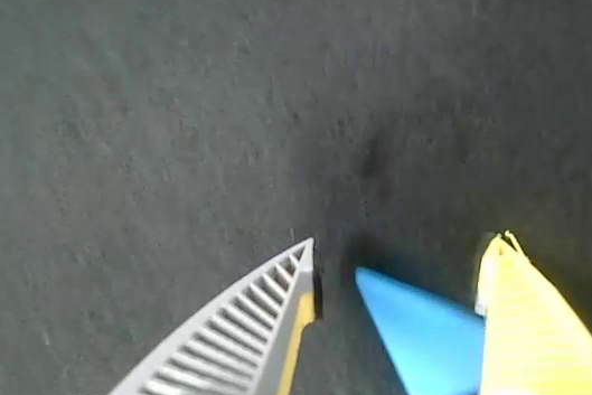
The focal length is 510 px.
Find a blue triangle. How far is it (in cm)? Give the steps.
Location: (431, 340)
Edges: (384, 345), (465, 309)
Size in pixels = √((465 - 384)² + (345 - 309)²) = 89 px
Actual size ≈ 2.0 cm
Depth = focal length · actual size / size in pixels = 510 · 2.0 / 89 = 11.5 cm
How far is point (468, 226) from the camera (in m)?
0.117
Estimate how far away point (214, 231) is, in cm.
12.9
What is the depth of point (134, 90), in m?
0.131
